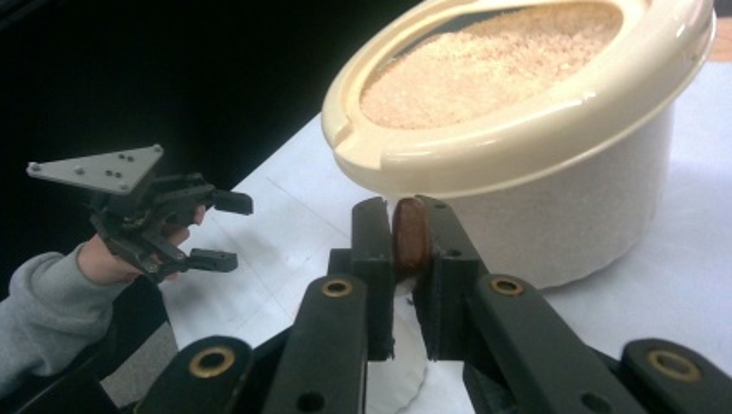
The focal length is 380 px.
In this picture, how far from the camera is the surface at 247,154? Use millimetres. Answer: 1186 millimetres
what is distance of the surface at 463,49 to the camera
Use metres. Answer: 0.245 metres
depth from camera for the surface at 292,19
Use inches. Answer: 43.7 inches
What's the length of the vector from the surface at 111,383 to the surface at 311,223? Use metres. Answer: 1.378 metres
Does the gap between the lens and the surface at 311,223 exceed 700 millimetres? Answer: no
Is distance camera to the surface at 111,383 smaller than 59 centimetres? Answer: no
